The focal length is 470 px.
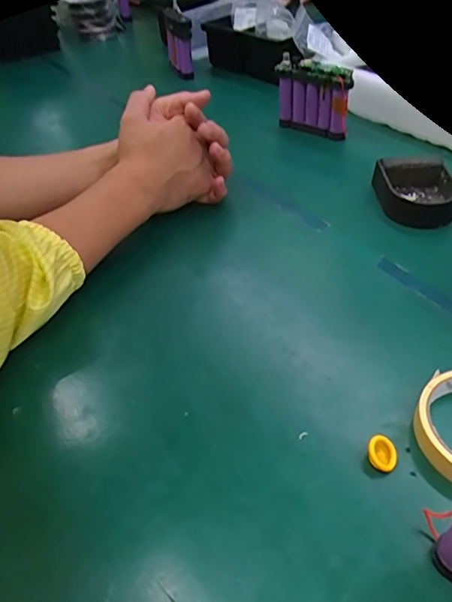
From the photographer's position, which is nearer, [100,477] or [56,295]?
[100,477]

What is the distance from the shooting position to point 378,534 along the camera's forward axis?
28.1 cm

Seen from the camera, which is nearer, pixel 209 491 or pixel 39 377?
pixel 209 491

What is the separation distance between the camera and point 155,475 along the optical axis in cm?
31.2

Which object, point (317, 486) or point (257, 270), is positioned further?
point (257, 270)

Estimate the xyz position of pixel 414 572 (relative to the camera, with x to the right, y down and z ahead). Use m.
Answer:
(0.106, 0.153, 0.264)

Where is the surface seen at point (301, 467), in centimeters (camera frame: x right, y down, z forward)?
(5.1, 11.1, 31.4)

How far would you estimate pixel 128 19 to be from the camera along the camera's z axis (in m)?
1.25

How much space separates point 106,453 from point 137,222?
0.806ft

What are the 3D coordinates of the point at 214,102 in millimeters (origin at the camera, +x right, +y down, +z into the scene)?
(-24, -408, 963)

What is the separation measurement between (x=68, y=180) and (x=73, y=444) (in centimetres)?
33.1

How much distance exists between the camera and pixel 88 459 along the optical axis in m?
0.32

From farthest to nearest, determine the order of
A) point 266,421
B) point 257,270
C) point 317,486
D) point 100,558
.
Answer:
point 257,270 → point 266,421 → point 317,486 → point 100,558

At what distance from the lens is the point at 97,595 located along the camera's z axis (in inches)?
10.32

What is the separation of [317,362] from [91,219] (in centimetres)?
24.4

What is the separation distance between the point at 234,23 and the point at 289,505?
36.00 inches

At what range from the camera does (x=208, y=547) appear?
10.98 inches

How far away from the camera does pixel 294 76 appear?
26.06 inches

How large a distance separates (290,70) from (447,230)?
13.01 inches

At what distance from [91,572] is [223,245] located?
315 millimetres

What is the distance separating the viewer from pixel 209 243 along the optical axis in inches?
19.16

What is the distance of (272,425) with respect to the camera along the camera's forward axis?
336 mm

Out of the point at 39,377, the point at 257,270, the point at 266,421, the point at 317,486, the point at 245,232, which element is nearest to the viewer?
the point at 317,486
